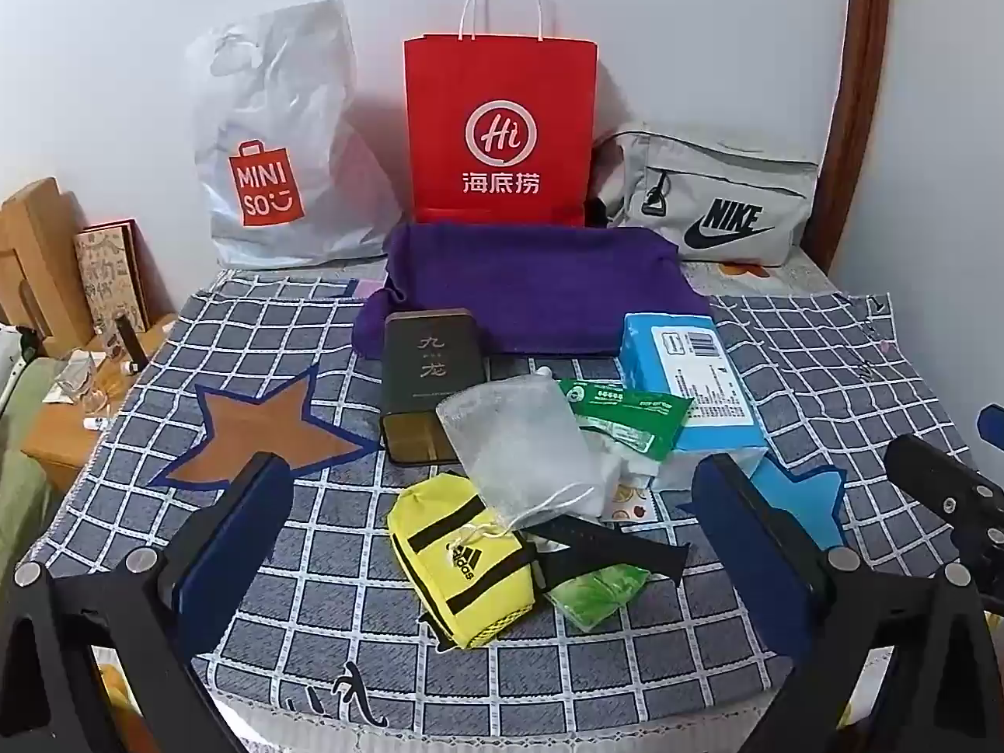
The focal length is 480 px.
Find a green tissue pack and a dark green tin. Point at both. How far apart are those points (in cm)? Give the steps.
Green tissue pack: pixel (598, 590), depth ~ 25.5 cm
Dark green tin: pixel (427, 378), depth ~ 34.4 cm
Offset across the image ~ 16.7 cm
Depth offset = 34.4 - 25.5 = 8.9 cm
Straight-line distance = sqrt(offset across the image**2 + depth offset**2) = sqrt(16.7**2 + 8.9**2) = 18.9 cm
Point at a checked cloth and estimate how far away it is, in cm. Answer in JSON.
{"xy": [316, 580], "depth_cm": 26.8}
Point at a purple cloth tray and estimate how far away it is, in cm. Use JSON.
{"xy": [539, 284], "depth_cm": 55.3}
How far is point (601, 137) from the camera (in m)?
0.629
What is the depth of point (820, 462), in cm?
33.2
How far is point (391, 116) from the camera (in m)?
0.632
